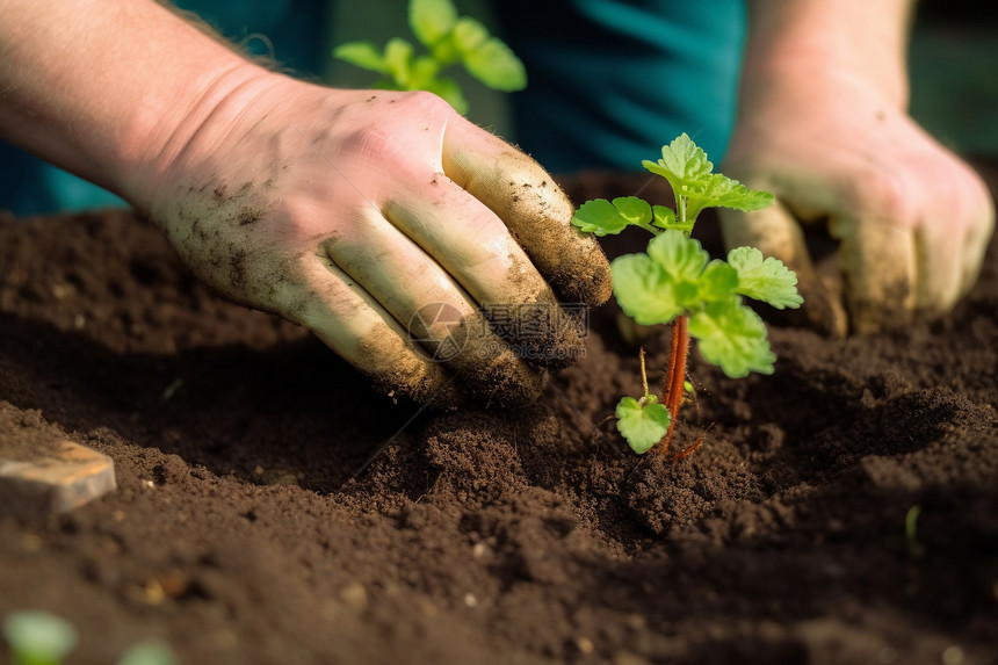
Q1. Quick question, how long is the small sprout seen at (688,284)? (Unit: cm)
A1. 11.0 cm

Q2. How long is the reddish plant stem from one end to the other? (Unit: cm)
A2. 5.3 cm

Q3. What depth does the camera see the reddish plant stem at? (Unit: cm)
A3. 40.4 cm

